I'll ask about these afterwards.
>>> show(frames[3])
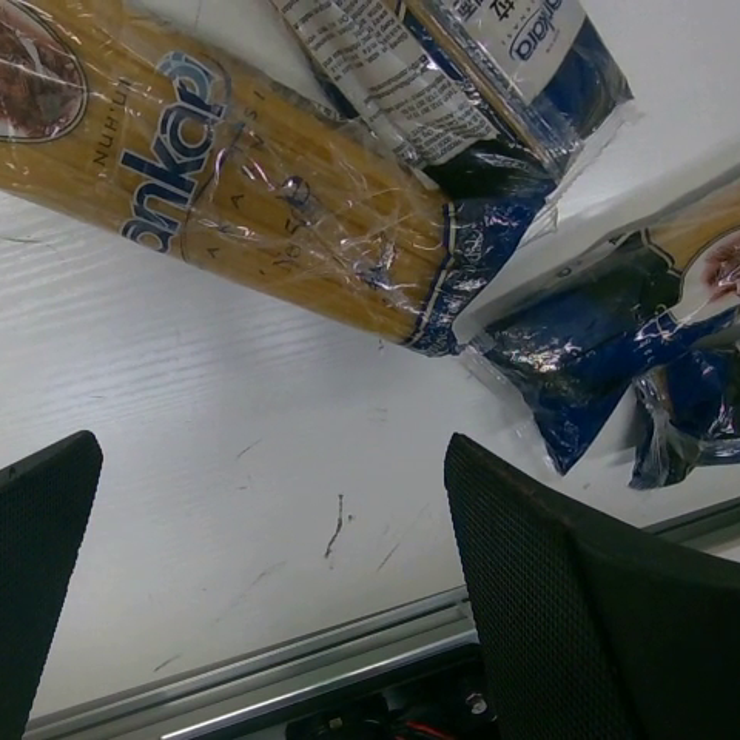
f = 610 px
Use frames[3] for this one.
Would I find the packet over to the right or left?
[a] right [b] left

[b] left

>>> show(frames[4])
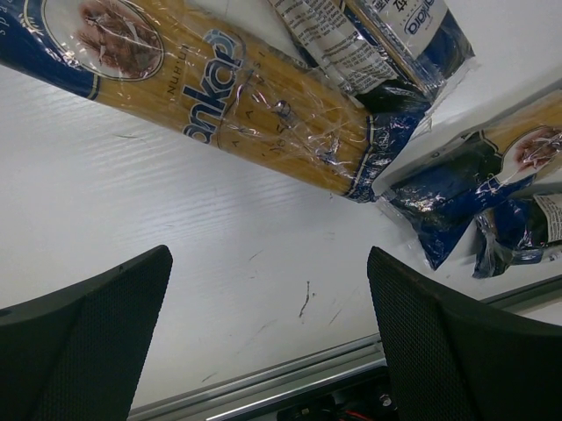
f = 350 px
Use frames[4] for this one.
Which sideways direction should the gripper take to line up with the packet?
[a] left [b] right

[a] left

